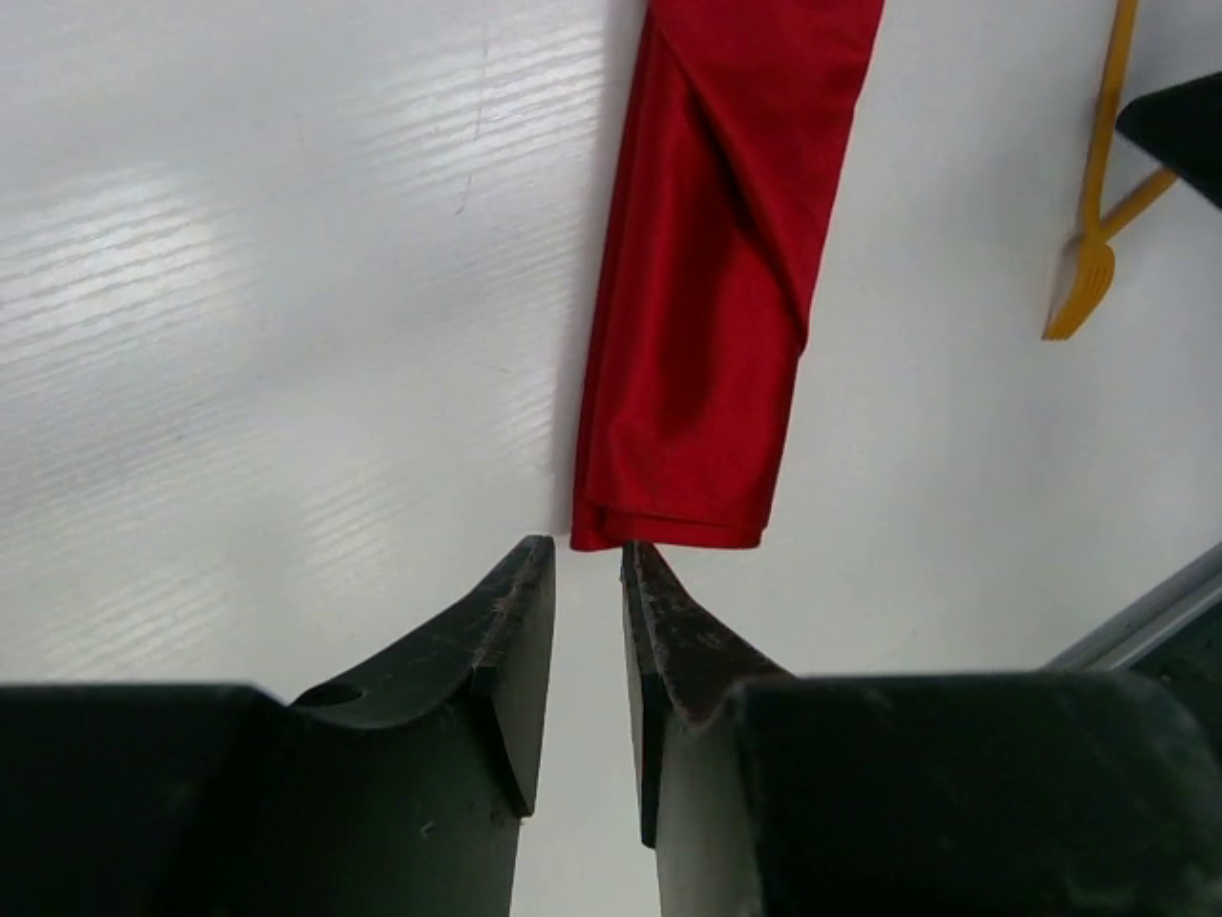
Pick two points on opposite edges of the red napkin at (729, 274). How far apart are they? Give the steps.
Real span ~ 7.5 cm
Opposite edges: (605, 251), (812, 290)
Span in pixels = sqrt((812 - 605)**2 + (290 - 251)**2) = 211 px
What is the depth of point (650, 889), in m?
0.078
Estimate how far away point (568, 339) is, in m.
0.260
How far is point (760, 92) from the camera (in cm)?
23.9
